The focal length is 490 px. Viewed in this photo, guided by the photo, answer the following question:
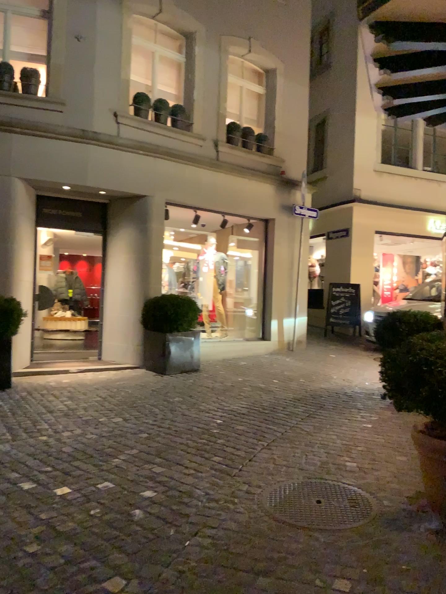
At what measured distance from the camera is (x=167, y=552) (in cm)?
239

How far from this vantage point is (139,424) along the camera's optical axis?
173 inches

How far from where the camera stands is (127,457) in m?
3.61

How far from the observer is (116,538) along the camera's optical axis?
98.6 inches

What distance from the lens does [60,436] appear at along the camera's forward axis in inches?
158

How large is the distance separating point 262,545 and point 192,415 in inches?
91.5

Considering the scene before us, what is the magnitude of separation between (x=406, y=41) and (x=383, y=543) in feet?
10.4

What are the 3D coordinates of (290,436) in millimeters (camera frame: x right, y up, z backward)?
(575, -1228, -4148)

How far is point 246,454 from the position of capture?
3.71m

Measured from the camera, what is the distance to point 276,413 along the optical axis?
15.9ft

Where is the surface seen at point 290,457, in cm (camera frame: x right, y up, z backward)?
(51, -124, -367)

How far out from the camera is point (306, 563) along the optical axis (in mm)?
2293

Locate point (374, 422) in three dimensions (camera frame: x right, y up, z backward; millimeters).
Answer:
(1393, -1210, -4520)

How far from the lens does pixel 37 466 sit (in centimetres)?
338

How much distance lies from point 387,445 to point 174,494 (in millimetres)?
1855
